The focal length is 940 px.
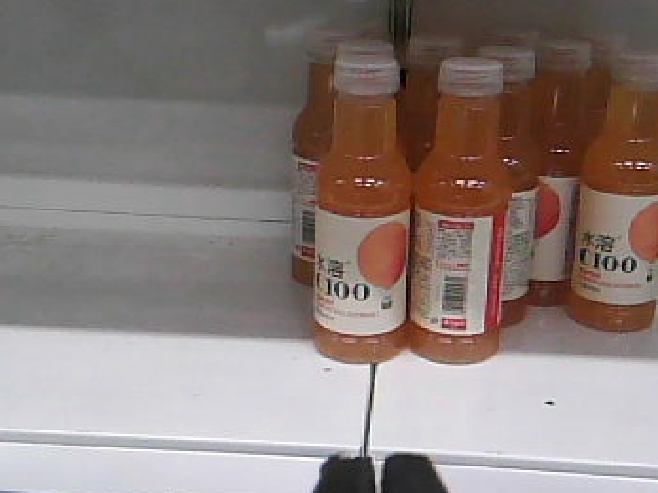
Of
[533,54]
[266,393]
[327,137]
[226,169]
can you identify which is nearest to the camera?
[266,393]

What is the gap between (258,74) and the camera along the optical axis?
80.8 cm

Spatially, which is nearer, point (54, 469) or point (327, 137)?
point (54, 469)

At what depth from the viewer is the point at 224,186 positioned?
842 mm

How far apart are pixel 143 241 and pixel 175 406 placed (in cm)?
28.6

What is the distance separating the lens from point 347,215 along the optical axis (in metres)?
0.594

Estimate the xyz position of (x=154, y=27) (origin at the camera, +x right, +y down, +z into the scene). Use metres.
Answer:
(-0.144, -0.181, 0.802)

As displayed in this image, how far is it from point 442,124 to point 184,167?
1.038 ft

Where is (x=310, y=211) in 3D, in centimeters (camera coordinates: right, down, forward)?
(-1.4, -2.7, 72.4)

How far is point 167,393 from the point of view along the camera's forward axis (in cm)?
59.4

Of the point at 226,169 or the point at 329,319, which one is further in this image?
the point at 226,169

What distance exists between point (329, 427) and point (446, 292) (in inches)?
4.80

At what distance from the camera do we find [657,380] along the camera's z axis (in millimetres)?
613

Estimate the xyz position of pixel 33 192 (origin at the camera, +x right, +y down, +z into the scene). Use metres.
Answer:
(-0.264, -0.048, 0.864)

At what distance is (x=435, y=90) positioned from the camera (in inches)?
24.33

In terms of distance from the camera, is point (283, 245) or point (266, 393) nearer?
point (266, 393)

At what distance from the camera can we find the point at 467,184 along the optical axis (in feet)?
1.936

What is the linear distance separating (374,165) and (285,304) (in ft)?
0.558

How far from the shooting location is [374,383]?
23.87 inches

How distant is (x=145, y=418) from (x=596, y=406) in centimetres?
27.7

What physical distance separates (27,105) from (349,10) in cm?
29.2

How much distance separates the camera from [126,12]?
80.0cm

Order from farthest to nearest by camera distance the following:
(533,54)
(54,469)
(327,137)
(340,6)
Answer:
1. (340,6)
2. (327,137)
3. (533,54)
4. (54,469)
